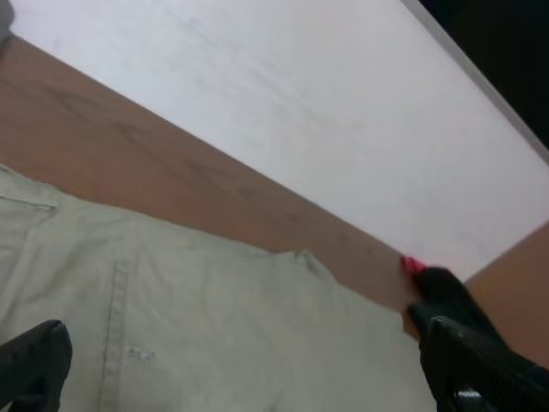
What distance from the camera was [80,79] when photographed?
19.45 inches

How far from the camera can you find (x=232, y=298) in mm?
383

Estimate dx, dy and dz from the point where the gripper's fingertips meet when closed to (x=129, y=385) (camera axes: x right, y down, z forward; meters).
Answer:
(-0.090, 0.088, 0.149)

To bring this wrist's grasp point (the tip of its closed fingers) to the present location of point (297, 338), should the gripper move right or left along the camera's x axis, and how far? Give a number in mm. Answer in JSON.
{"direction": "right", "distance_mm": 33}

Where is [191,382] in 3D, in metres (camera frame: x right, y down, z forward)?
(-0.064, 0.135, 0.278)

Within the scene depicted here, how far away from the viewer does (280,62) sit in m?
0.568

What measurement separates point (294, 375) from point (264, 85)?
1.382 ft

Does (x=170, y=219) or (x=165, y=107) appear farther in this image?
(x=165, y=107)

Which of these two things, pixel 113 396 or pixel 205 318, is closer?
pixel 113 396

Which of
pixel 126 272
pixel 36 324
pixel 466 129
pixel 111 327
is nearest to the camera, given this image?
pixel 36 324

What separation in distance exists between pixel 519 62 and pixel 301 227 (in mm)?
476

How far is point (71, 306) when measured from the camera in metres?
0.255

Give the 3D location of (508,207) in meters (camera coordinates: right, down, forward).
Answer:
(0.541, 0.004, 0.901)

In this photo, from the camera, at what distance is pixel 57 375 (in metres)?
0.086

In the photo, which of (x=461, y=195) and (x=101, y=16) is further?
(x=461, y=195)

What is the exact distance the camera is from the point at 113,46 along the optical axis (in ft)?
1.642

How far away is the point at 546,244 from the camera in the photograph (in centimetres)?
93.2

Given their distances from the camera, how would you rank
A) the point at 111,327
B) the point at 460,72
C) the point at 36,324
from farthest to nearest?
the point at 460,72 → the point at 111,327 → the point at 36,324

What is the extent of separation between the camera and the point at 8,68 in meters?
0.402

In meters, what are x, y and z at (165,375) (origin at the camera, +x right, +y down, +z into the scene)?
(-0.081, 0.125, 0.266)

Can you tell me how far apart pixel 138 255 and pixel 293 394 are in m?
0.191

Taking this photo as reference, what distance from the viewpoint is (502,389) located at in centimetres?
6.9

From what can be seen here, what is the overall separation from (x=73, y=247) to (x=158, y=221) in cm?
10.7

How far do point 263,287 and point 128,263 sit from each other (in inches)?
6.55

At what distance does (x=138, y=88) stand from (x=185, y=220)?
248 mm

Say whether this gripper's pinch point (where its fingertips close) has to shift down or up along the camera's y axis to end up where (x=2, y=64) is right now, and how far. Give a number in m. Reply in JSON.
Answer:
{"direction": "up", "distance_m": 0.197}

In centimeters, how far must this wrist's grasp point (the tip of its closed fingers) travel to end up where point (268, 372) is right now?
27.2
